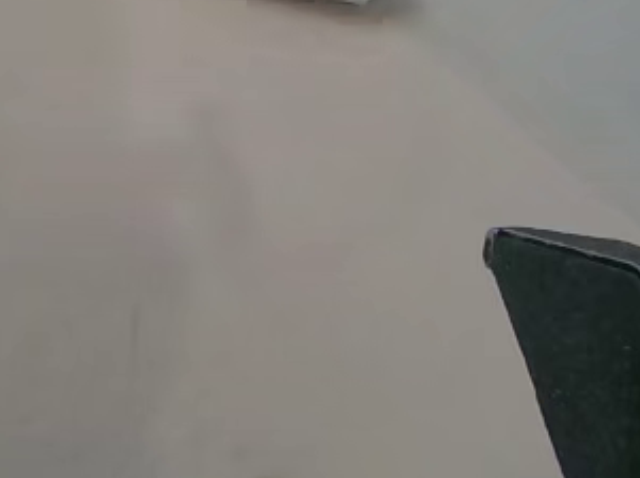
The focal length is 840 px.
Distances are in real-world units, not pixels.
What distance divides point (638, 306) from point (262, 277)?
19.4 cm

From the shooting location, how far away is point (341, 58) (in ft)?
1.12

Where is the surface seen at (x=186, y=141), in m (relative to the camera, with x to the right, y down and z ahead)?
(-0.047, -0.034, 0.291)

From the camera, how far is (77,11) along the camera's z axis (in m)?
0.31

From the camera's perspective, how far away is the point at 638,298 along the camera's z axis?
0.08m

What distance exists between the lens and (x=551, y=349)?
0.10m

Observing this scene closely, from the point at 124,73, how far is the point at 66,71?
21 millimetres

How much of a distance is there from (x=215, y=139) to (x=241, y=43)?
0.05 m

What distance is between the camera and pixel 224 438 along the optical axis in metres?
0.23

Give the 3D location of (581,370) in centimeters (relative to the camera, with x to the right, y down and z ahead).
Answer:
(2.5, 1.3, 9.0)

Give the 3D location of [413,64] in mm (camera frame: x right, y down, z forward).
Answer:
(38, -72, 353)

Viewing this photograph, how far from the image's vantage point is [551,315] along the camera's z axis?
9.6 centimetres

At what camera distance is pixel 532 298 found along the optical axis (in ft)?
0.33

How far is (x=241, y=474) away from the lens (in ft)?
0.76

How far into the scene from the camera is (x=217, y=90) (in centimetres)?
31.0
